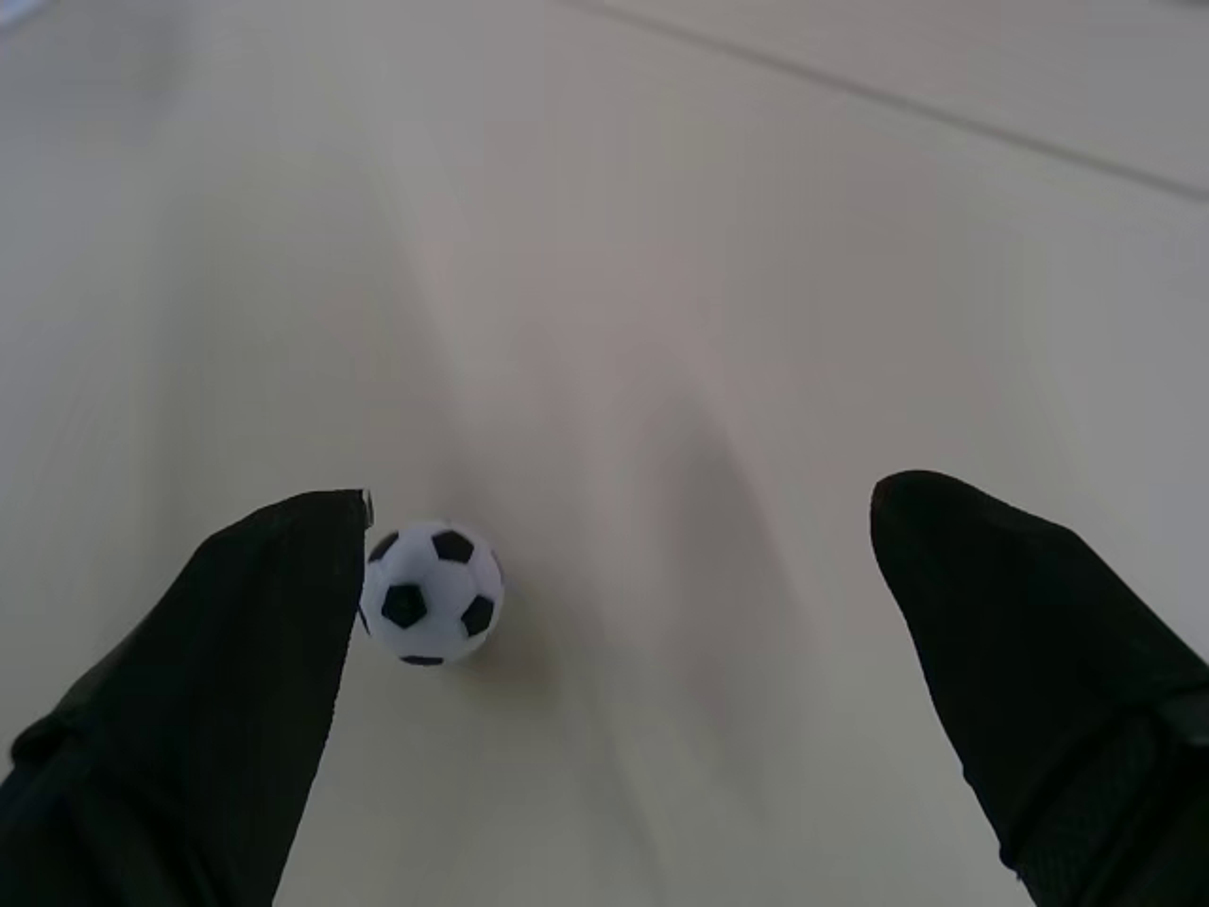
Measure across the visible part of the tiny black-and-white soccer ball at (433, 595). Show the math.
Actual size ≈ 2.7 cm
Edges: (425, 666), (442, 521)
Size in the image = √((442 - 425)² + (666 - 521)²) = 146 px
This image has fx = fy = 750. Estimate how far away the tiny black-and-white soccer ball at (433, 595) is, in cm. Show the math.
Depth = focal length · actual size / size in the image = 750 · 2.7 / 146 = 13.9 cm
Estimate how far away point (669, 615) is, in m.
0.142
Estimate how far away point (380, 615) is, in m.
0.127
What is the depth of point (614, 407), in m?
0.171
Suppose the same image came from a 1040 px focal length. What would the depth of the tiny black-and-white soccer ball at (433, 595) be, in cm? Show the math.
Depth = focal length · actual size / size in the image = 1040 · 2.7 / 146 = 19.2 cm
